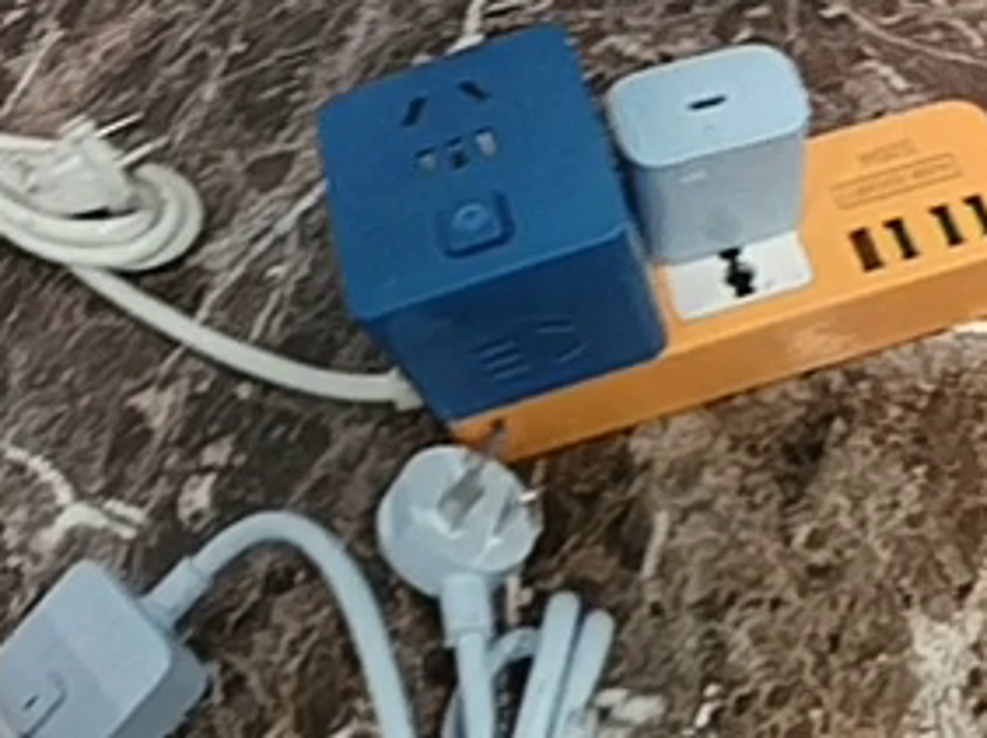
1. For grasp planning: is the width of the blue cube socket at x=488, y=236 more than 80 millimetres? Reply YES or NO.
NO.
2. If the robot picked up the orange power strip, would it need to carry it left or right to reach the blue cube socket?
Left.
